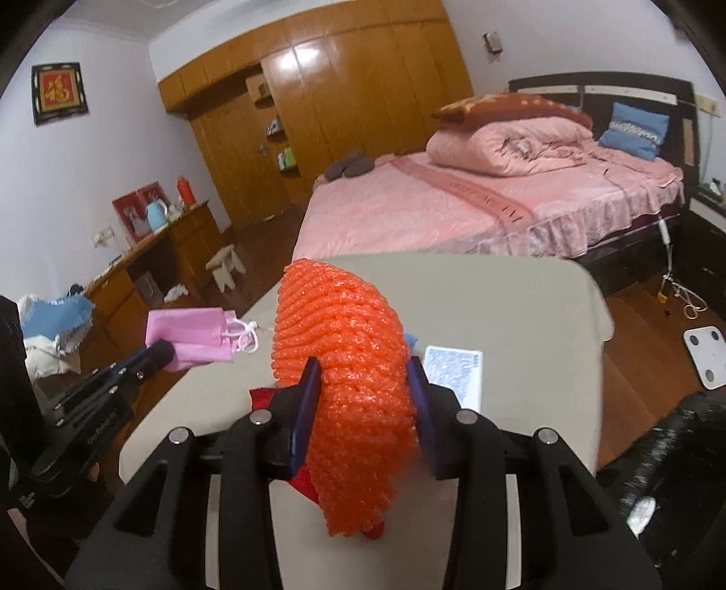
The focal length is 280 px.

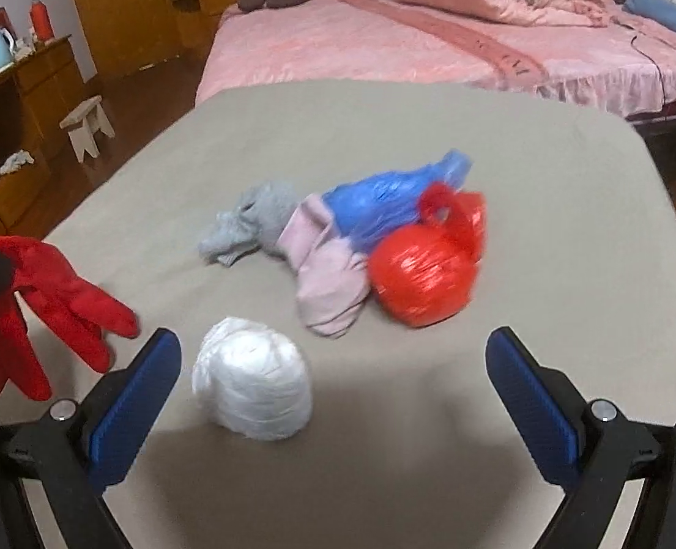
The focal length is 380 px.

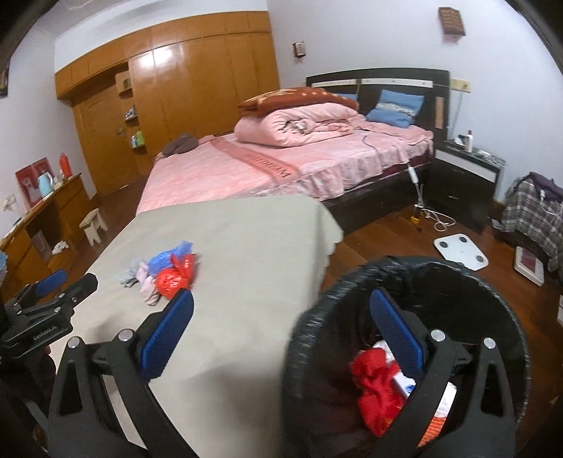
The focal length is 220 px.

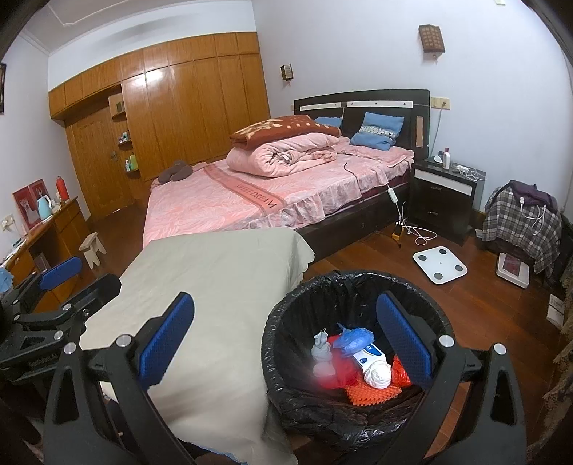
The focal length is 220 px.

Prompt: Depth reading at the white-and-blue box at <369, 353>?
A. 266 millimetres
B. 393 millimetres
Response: B. 393 millimetres

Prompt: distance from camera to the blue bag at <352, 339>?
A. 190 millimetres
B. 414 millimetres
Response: B. 414 millimetres

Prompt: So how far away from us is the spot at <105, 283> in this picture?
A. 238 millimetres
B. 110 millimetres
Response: B. 110 millimetres

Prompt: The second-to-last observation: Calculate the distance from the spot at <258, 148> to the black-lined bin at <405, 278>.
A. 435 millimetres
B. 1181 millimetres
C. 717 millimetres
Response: B. 1181 millimetres

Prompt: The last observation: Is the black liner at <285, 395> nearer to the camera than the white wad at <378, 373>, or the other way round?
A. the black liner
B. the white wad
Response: A. the black liner

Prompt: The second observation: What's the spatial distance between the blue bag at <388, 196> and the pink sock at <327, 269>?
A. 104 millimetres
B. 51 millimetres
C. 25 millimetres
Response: B. 51 millimetres

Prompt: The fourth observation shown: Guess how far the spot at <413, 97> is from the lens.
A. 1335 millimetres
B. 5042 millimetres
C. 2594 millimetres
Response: A. 1335 millimetres

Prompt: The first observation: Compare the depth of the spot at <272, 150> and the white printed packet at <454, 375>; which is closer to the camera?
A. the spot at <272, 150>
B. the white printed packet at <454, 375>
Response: B. the white printed packet at <454, 375>

